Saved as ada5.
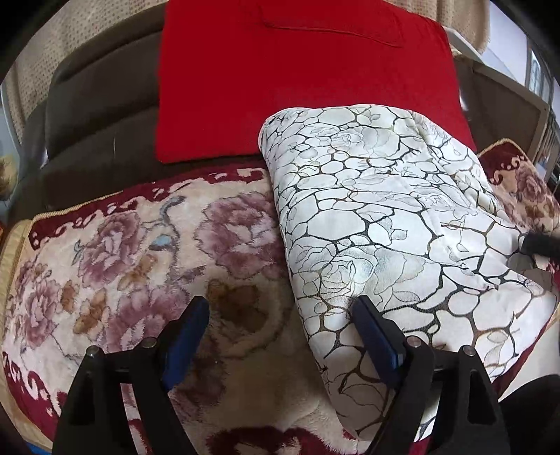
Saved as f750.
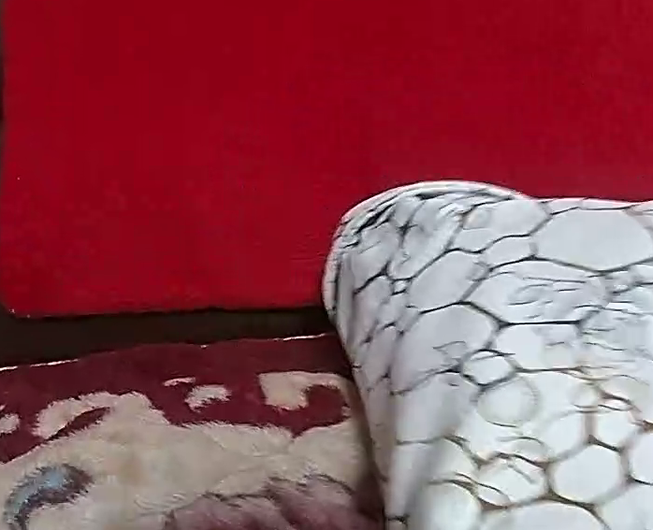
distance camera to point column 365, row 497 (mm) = 201
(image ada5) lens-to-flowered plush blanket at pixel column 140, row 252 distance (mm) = 217
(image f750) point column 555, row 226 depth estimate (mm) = 204
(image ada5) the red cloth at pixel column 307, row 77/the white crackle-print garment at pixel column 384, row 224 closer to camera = white crackle-print garment
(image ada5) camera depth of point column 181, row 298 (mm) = 173
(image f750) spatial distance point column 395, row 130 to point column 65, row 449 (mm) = 248
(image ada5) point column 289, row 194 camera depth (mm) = 186
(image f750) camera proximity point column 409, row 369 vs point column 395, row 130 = point column 409, row 369
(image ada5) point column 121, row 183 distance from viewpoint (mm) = 325
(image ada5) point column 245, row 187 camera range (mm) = 270
